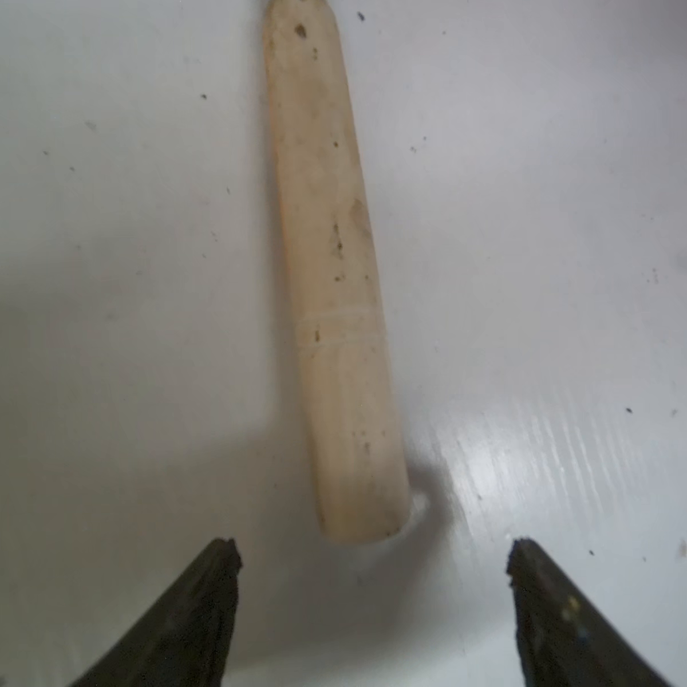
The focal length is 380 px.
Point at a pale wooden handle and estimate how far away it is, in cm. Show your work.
Location: (362, 485)
Opposite edges: (289, 275), (375, 263)
Size in the image = √((375 - 289)² + (275 - 263)²) = 87 px
Real size ≈ 2.1 cm
Distance = focal length · real size / size in the image = 380 · 2.1 / 87 = 9.2 cm
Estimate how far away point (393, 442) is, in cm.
9.2
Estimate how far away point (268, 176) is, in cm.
10.8
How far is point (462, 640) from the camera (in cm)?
11.7
